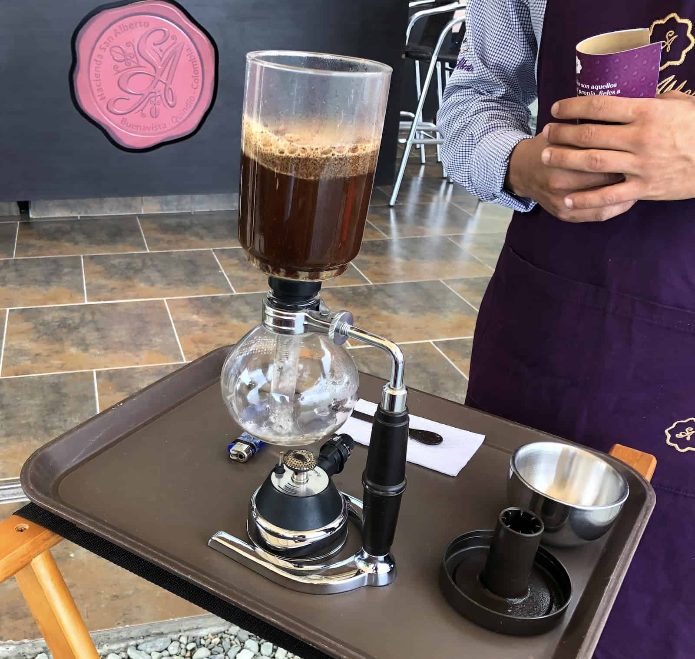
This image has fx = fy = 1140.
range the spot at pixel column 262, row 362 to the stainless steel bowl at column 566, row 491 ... 26.6 cm
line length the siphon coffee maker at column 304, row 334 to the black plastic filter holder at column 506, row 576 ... 20.8 cm
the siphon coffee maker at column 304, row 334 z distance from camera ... 77.2 cm
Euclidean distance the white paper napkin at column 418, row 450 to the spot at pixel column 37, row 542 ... 30.9 cm
